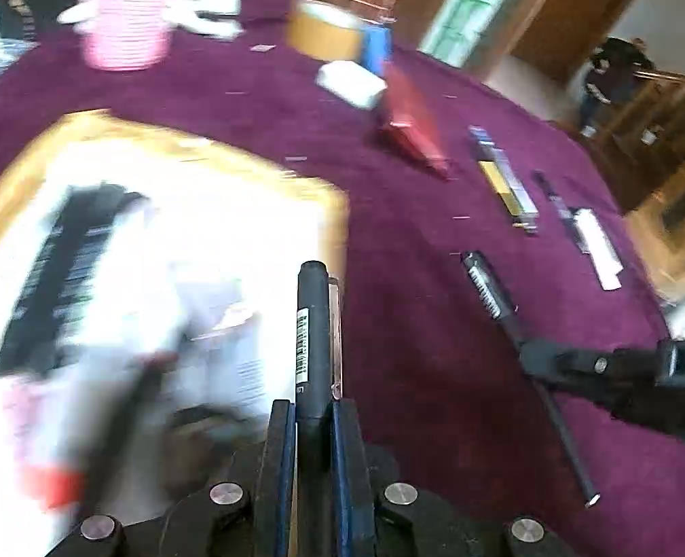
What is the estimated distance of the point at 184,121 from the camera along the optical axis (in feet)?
1.021

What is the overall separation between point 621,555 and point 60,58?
0.696 metres

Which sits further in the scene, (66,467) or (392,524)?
(66,467)

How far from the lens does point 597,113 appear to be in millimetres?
2692

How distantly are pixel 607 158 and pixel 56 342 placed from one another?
3.593 m

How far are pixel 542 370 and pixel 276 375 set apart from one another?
0.133 meters

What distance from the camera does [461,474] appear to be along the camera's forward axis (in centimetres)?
23.3

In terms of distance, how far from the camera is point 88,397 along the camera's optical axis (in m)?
0.161

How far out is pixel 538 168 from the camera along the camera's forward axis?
541mm

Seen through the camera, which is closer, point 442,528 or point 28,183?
point 442,528

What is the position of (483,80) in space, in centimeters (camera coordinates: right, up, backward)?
(47.0, 65.4, -121.4)

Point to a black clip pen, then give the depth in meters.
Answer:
(314, 337), 0.133 meters

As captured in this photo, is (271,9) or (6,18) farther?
(6,18)

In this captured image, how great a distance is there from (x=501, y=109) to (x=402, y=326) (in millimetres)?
518

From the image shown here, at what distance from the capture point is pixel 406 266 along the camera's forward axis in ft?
1.026

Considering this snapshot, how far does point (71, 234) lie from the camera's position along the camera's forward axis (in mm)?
198

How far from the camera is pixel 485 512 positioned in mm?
223

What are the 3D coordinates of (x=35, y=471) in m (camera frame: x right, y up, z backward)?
(-0.134, -0.083, -0.132)
